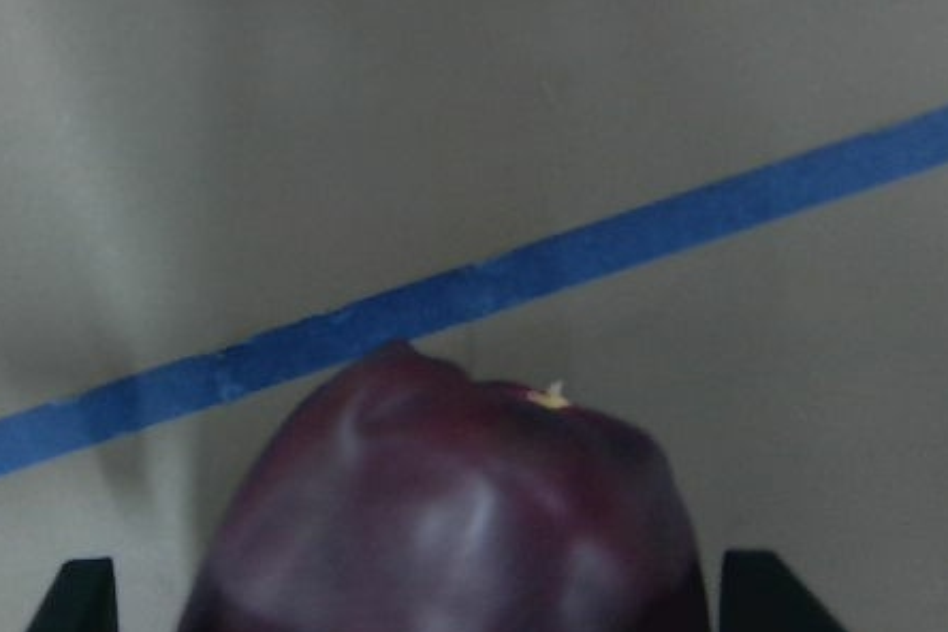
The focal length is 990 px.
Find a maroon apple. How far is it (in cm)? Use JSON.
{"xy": [449, 549], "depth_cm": 14.6}
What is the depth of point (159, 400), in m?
0.175
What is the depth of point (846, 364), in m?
0.179
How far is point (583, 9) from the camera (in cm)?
16.9
